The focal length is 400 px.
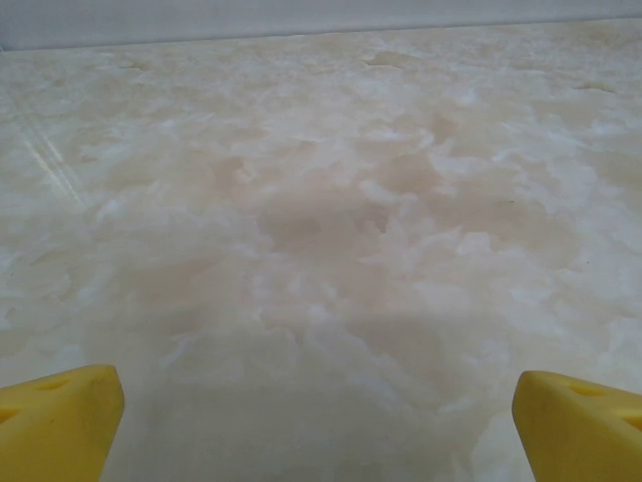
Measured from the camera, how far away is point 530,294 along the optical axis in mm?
184

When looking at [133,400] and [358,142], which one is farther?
[358,142]

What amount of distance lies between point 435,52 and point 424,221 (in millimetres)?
200

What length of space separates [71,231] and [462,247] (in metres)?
0.214

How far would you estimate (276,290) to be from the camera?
0.190m

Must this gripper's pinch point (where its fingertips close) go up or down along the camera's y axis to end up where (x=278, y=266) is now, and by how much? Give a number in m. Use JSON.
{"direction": "up", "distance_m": 0.023}

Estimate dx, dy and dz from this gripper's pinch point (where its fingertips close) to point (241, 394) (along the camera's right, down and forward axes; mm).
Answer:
(-30, 27, 66)

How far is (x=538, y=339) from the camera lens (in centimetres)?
17.0

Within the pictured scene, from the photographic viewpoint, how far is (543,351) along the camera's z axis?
0.546 feet

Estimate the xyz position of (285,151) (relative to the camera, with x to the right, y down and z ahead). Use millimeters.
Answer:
(-19, -61, 258)

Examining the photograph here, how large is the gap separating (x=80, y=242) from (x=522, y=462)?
0.230 meters

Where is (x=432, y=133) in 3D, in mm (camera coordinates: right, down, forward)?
(80, -75, 265)

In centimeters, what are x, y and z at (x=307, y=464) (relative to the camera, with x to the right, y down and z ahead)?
(-0.2, 8.0, 14.3)

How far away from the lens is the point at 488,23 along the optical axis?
0.377m

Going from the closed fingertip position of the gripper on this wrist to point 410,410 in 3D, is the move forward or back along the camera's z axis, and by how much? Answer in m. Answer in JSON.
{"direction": "forward", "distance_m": 0.060}

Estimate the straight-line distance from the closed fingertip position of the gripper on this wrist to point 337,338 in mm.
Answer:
81

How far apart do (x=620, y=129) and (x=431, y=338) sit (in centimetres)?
21.3

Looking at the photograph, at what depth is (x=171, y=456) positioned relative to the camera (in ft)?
0.479

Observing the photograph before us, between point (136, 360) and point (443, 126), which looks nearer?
point (136, 360)

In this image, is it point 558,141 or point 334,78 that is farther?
point 334,78

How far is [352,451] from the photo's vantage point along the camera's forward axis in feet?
0.475

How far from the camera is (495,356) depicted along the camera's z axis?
16.6 cm

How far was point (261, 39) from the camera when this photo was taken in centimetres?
36.5

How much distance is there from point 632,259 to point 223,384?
0.672 ft

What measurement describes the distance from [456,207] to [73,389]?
0.198 meters

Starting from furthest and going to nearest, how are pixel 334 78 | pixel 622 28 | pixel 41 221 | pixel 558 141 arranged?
pixel 622 28, pixel 334 78, pixel 558 141, pixel 41 221

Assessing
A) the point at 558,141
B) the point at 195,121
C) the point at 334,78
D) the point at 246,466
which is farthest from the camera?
the point at 334,78
